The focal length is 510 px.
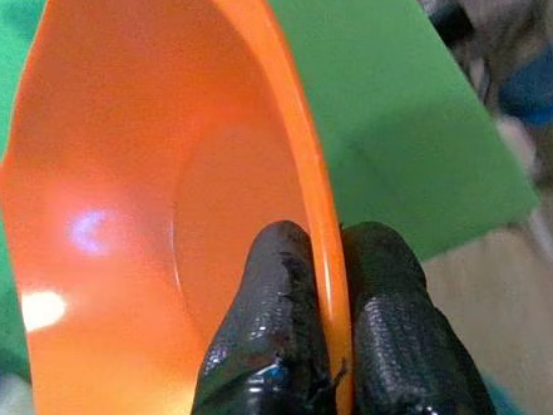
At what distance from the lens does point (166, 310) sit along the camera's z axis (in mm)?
219

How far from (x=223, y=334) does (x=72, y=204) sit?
0.640ft

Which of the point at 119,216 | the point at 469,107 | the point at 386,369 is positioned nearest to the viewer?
the point at 386,369

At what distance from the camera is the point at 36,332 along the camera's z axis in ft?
0.830

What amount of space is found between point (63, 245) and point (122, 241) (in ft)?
0.126

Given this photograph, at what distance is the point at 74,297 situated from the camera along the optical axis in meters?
0.248

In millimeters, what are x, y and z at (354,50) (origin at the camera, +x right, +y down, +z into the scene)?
(46, -93, 299)

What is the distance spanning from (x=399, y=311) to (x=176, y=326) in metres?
0.163

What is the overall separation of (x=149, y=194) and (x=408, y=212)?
0.690 ft

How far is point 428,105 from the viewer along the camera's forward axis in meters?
0.313

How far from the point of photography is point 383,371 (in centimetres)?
6.1

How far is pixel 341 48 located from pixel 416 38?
4.4 cm

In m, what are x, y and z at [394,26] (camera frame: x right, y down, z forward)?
(0.068, -0.104, 0.289)

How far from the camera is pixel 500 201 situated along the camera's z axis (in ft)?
1.127

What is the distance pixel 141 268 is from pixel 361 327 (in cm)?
17.6

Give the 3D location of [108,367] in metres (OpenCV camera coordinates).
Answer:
(-0.075, 0.072, 0.230)

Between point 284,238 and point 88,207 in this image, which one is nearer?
point 284,238

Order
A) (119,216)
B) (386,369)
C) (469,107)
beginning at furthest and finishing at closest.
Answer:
1. (469,107)
2. (119,216)
3. (386,369)

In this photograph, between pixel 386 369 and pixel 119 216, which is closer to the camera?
pixel 386 369

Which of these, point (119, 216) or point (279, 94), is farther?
point (119, 216)

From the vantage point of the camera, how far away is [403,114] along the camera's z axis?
12.53 inches

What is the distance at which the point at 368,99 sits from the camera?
1.035 ft

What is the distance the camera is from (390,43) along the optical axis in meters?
0.294
